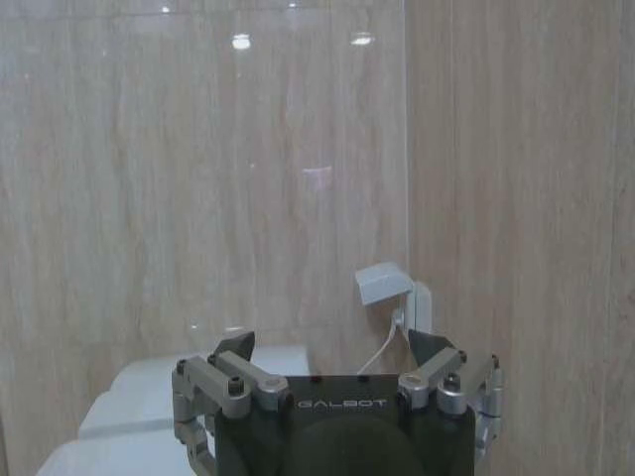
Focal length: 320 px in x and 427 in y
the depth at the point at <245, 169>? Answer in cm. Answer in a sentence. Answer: The camera sees the point at <245, 169> at a depth of 77.7 cm.
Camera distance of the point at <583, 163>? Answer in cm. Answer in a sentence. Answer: The point at <583, 163> has a depth from the camera of 30.4 cm.
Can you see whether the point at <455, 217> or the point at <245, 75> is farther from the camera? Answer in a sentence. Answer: Ranking the point at <455, 217> and the point at <245, 75> by depth, the farther comes out as the point at <245, 75>.
